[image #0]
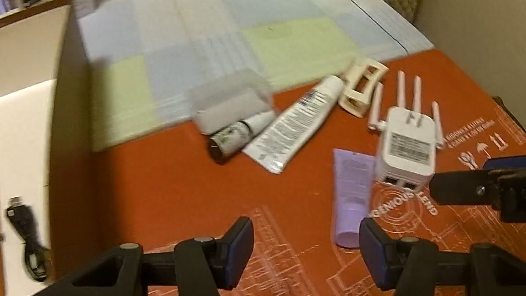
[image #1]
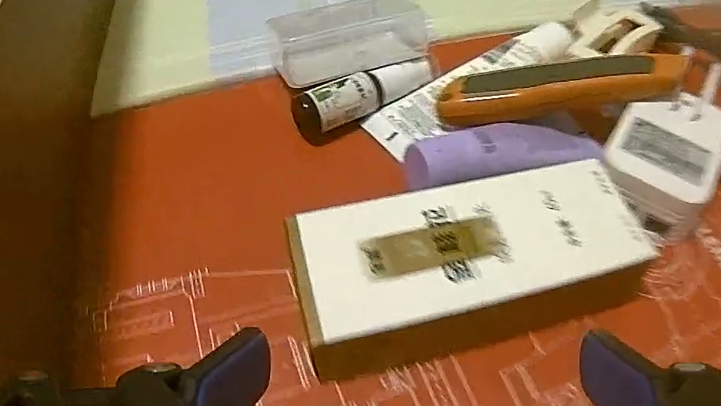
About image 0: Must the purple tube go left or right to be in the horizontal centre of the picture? left
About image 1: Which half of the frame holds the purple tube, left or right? right
